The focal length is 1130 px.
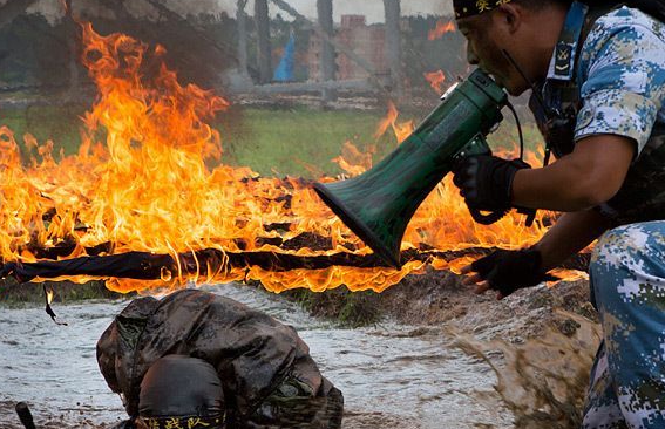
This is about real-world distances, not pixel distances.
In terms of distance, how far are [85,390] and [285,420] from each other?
2.50 m

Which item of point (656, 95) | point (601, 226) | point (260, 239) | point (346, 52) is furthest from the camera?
point (346, 52)

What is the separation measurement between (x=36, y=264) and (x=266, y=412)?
49.0 inches

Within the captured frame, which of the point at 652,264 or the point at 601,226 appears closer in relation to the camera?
the point at 652,264

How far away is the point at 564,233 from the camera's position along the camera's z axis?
401 cm

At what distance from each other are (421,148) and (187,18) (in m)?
17.8

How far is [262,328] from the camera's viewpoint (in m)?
4.70

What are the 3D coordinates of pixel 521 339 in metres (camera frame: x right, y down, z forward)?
(1.27, 0.84, 7.54)

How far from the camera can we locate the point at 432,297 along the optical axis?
9014mm

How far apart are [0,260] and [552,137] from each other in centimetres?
265

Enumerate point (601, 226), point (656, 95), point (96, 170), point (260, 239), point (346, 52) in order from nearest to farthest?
point (656, 95) < point (601, 226) < point (260, 239) < point (96, 170) < point (346, 52)

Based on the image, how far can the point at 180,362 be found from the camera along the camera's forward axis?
14.4ft

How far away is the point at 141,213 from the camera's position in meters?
5.56

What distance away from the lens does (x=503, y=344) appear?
14.9ft

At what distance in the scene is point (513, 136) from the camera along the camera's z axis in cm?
1941

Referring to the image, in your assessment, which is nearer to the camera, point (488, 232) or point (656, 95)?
point (656, 95)

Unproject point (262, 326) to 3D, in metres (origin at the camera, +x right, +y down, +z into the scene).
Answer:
(-0.29, 0.47, 4.73)

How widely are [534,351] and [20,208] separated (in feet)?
8.85

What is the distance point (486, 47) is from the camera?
358cm

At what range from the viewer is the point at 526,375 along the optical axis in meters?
4.59

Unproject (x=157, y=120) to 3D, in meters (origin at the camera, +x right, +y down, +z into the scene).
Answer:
(-1.32, -0.71, 8.66)

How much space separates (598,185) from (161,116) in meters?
6.47

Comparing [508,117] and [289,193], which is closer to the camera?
[289,193]
